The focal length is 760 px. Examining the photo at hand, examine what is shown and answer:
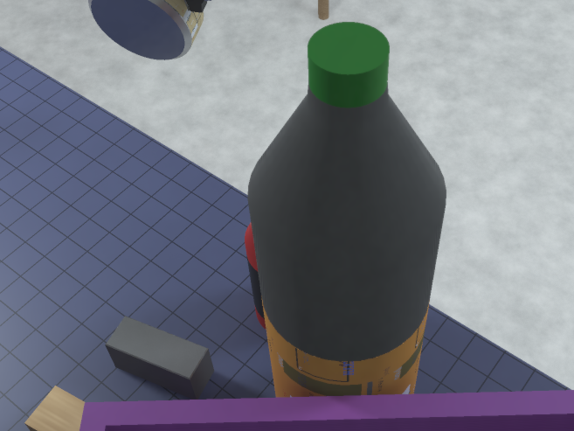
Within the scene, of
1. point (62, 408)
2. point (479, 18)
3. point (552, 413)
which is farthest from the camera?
point (479, 18)

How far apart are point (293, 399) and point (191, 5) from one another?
317 mm

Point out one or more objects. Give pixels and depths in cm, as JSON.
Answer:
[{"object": "block", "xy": [161, 358], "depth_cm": 51.6}, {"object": "bottle", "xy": [346, 228], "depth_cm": 30.3}]

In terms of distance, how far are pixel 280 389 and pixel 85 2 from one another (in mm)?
1859

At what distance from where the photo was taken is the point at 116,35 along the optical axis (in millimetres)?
620

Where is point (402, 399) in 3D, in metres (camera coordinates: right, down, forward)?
(0.060, 0.095, 0.394)

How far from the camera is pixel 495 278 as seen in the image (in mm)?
1460

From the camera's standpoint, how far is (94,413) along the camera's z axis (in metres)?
0.40

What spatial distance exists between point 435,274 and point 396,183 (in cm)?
120.3

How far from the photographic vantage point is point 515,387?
1.716ft

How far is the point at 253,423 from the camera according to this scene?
1.290ft

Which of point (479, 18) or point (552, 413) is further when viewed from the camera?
point (479, 18)

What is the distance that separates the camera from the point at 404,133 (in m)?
0.30

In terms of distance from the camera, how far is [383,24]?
1.97 meters

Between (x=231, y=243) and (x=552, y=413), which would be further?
(x=231, y=243)

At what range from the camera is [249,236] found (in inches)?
19.61

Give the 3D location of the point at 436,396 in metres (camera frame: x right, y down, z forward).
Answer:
(0.078, 0.094, 0.394)

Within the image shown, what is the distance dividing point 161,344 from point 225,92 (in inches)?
53.82
